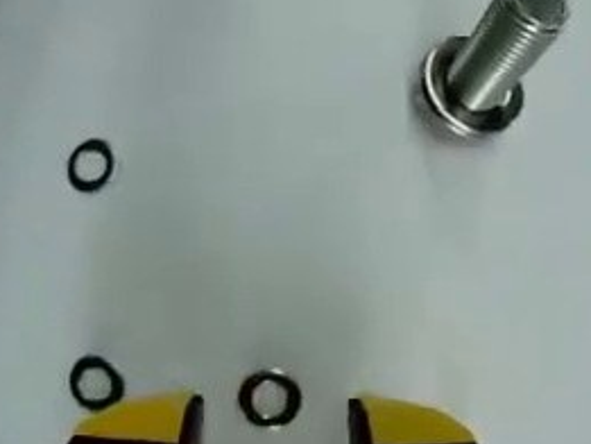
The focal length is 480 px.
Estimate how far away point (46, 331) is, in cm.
14.8
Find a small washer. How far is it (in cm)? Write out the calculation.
Location: (261, 379)
Opposite edges: (238, 398), (300, 398)
Apparent size = 300 - 238 = 62 px
Real size ≈ 1.9 cm
Depth = focal length × real size / apparent size = 480 × 1.9 / 62 = 14.7 cm
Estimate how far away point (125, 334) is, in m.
0.146
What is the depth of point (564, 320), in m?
0.137
